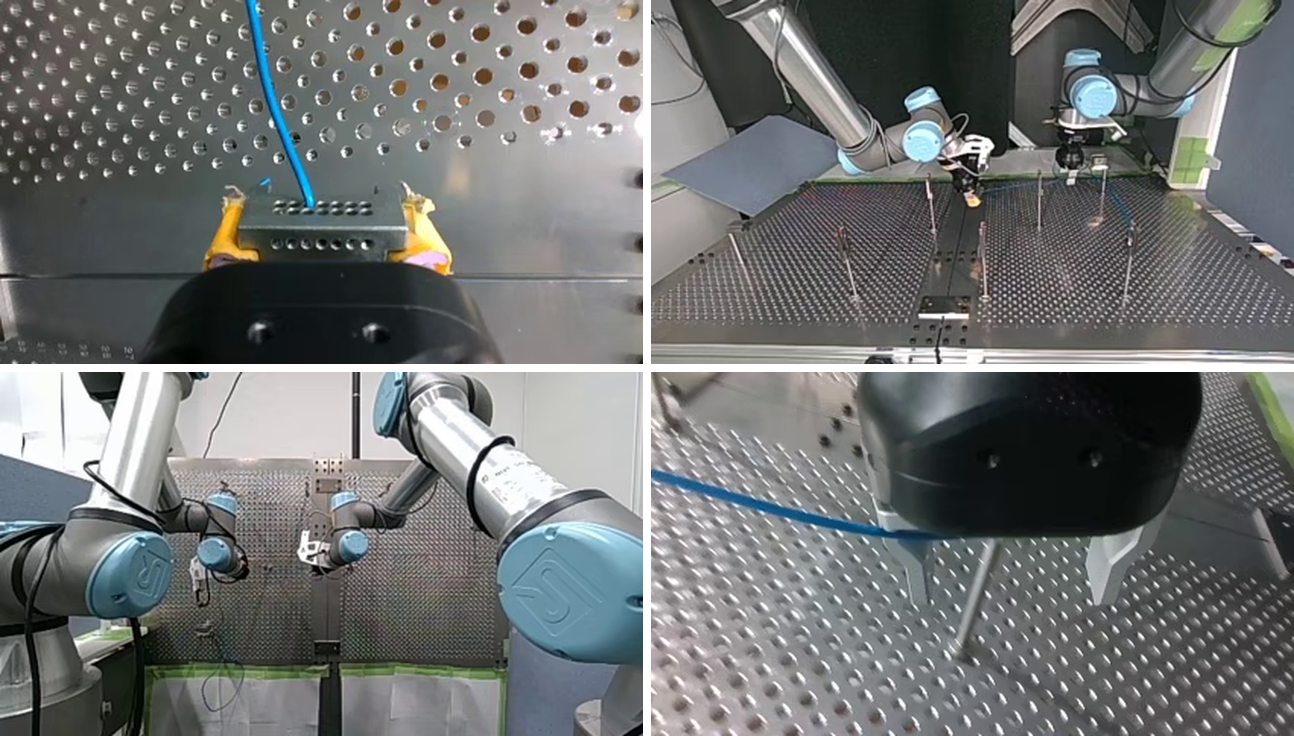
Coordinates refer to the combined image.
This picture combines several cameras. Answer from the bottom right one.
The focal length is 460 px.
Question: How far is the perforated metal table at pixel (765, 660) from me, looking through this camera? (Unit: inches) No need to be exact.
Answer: 11 in.

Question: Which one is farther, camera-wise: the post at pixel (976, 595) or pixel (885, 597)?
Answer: Pixel (885, 597).

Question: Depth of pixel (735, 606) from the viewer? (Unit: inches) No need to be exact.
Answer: 11 in.

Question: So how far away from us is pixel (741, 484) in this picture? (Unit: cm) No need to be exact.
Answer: 36 cm.

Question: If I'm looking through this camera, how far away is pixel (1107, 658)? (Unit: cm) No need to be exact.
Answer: 33 cm.

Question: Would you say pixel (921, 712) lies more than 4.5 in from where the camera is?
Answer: Yes.

